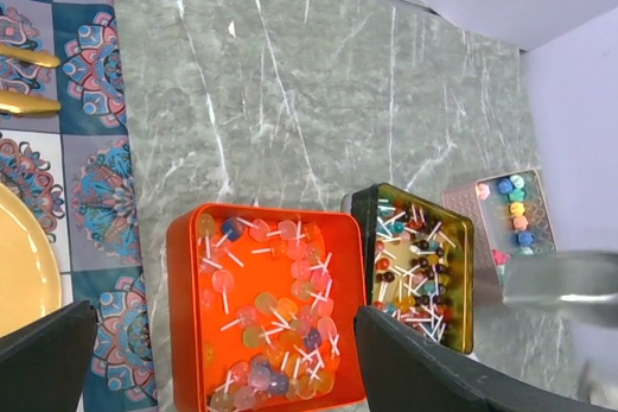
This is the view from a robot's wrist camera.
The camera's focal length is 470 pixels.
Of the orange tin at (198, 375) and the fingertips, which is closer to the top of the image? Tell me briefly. The fingertips are closer to the top edge than the orange tin at (198, 375).
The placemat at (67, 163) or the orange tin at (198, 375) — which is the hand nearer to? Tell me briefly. The nearer one: the orange tin.
